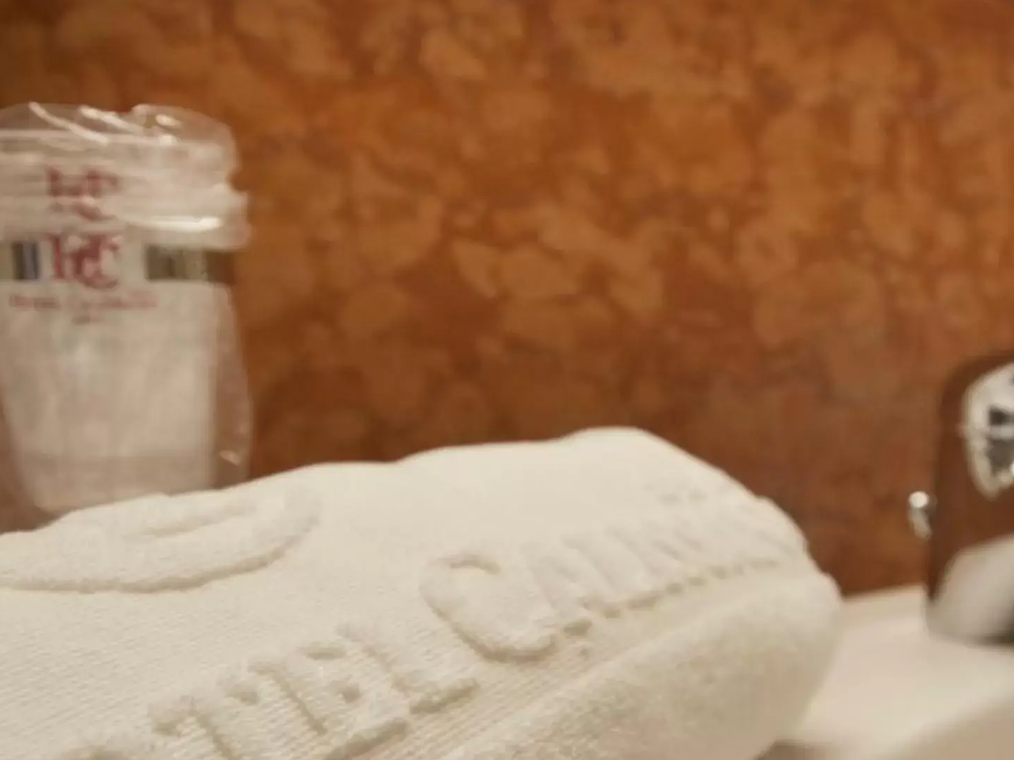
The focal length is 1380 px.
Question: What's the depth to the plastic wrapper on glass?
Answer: about 36.7 centimeters

